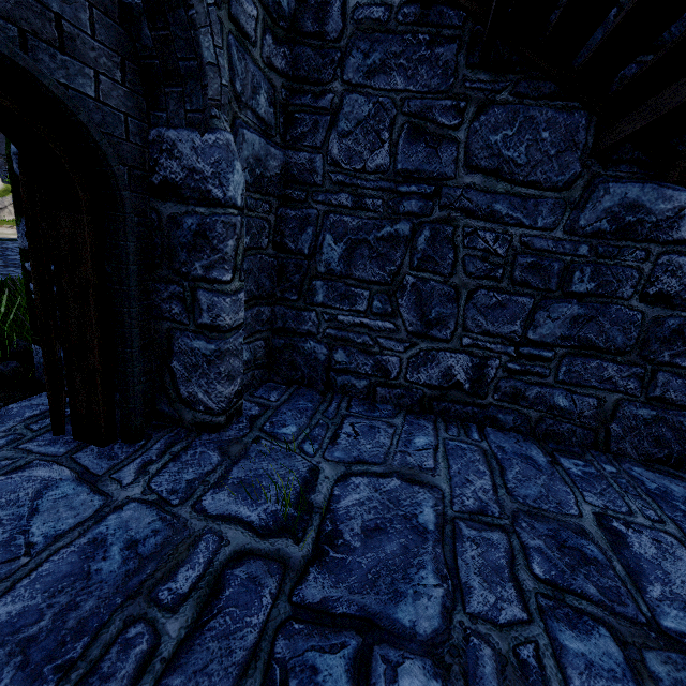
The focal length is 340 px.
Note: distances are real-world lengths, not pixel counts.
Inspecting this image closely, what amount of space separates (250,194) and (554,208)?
3343 mm

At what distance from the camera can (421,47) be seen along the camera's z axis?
3.67 m

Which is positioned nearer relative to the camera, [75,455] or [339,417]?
[75,455]

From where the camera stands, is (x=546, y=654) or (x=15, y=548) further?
(x=15, y=548)

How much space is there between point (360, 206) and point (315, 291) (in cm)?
121

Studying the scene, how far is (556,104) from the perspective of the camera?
3.53 metres

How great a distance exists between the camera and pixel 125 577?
2088 millimetres

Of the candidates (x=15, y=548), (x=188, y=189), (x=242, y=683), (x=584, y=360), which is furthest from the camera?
(x=584, y=360)

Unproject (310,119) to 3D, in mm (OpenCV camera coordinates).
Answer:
(-389, -2660, 4082)

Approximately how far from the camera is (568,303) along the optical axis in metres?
3.97

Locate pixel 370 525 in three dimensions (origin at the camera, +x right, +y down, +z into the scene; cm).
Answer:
(22, 144, 271)

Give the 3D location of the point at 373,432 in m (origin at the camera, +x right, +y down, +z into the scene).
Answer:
(0.36, 1.06, 4.05)

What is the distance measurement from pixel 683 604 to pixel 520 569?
111 cm

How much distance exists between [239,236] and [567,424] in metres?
4.45

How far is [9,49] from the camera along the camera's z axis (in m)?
1.82

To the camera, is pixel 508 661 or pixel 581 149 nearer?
pixel 508 661

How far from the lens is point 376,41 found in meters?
3.75

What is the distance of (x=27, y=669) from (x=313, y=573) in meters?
1.45

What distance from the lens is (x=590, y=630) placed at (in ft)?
7.02

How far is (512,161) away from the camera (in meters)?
3.74

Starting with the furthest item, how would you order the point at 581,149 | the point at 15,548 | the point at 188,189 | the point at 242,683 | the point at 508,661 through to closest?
the point at 581,149 > the point at 188,189 > the point at 15,548 > the point at 508,661 > the point at 242,683

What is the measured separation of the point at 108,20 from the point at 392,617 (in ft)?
14.5

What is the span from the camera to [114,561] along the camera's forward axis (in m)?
2.17
